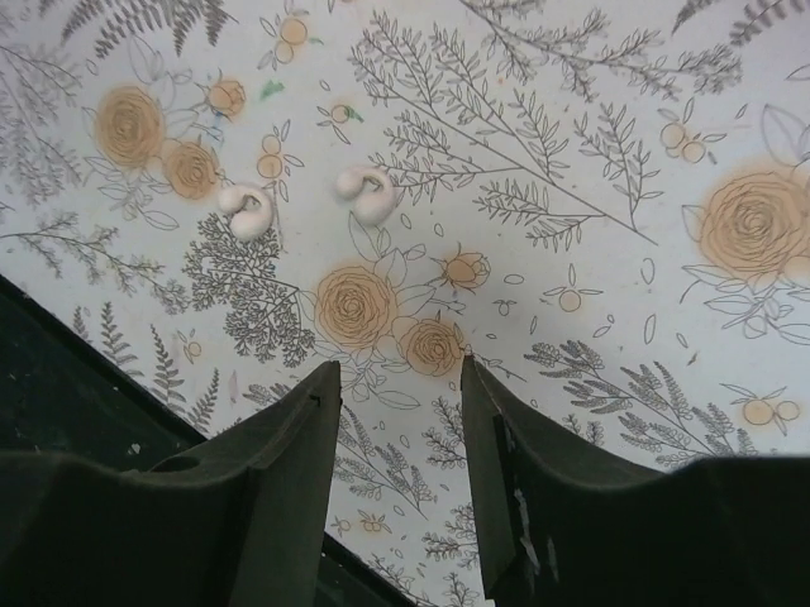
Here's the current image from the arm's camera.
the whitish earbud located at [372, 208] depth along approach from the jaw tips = 9.1 centimetres.
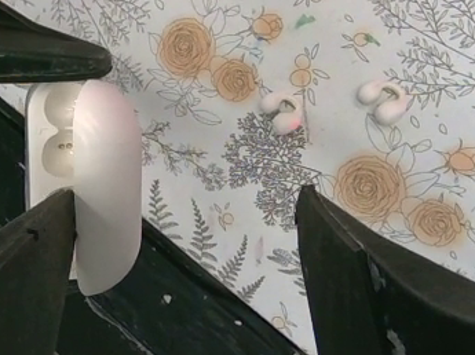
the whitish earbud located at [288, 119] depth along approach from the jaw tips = 13.6 centimetres.
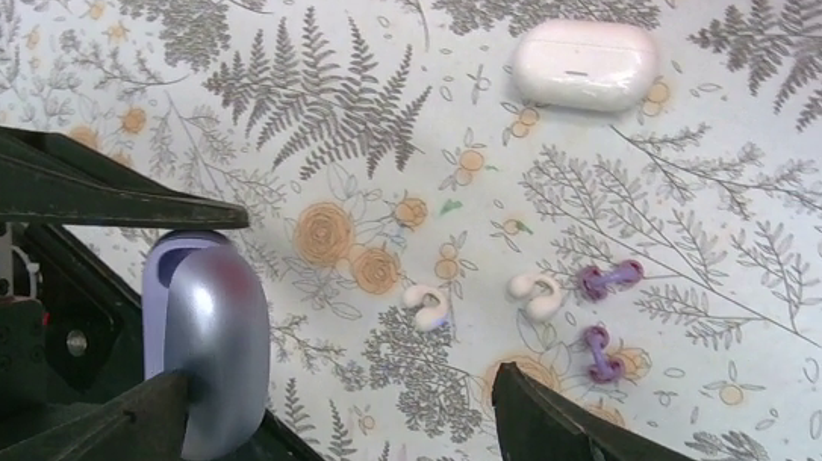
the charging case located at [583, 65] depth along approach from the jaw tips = 18.6 centimetres.
